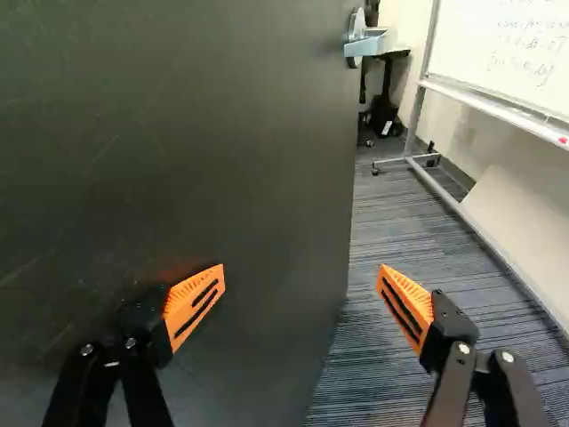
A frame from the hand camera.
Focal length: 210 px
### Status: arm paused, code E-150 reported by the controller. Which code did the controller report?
The controller reported code E-150.

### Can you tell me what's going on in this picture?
A gripper with two orange-tipped fingers is held up close to a large dark panel that looks like a door, with a carpeted room beyond it.

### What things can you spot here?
Dark door, whiteboard, striped carpet, orange gripper fingertips

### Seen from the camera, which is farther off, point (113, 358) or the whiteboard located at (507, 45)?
whiteboard located at (507, 45)

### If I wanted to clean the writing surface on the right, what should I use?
A dry, soft eraser

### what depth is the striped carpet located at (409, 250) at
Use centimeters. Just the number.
121.1

